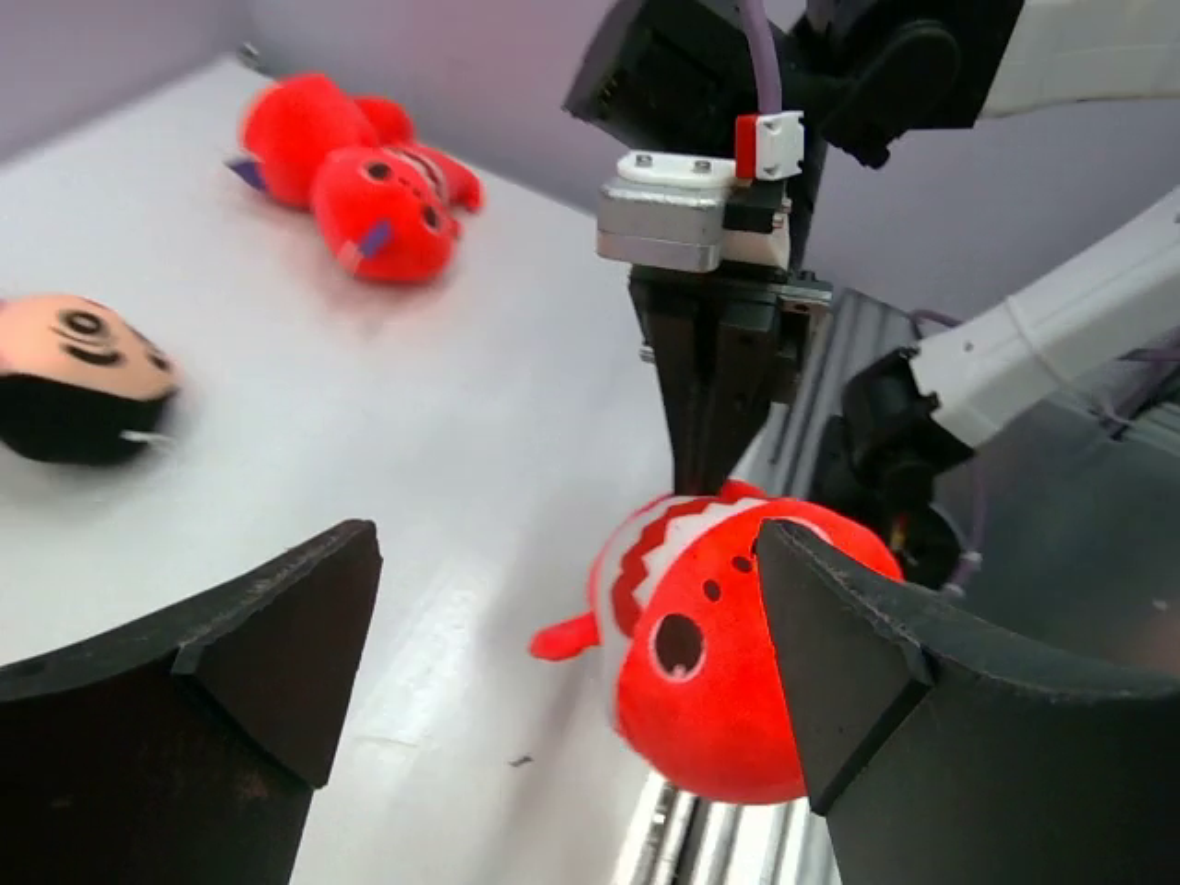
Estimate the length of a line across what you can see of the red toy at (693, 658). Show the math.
True size ~ 10.1 cm
Edges: (648, 760), (766, 498)
Apparent size = sqrt((766 - 648)**2 + (760 - 498)**2) = 287 px
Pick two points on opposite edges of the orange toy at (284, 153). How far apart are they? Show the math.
True size ~ 11.5 cm
Edges: (253, 185), (344, 94)
Apparent size = sqrt((344 - 253)**2 + (185 - 94)**2) = 129 px
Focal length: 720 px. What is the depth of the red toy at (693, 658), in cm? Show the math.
Depth = focal length * true size / apparent size = 720 * 10.1 / 287 = 25.3 cm
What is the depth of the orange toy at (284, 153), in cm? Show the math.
Depth = focal length * true size / apparent size = 720 * 11.5 / 129 = 64.2 cm
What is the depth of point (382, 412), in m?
0.556
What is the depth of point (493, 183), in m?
0.772
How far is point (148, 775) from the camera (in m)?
0.074
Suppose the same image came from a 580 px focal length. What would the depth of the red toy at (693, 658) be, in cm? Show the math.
Depth = focal length * true size / apparent size = 580 * 10.1 / 287 = 20.4 cm
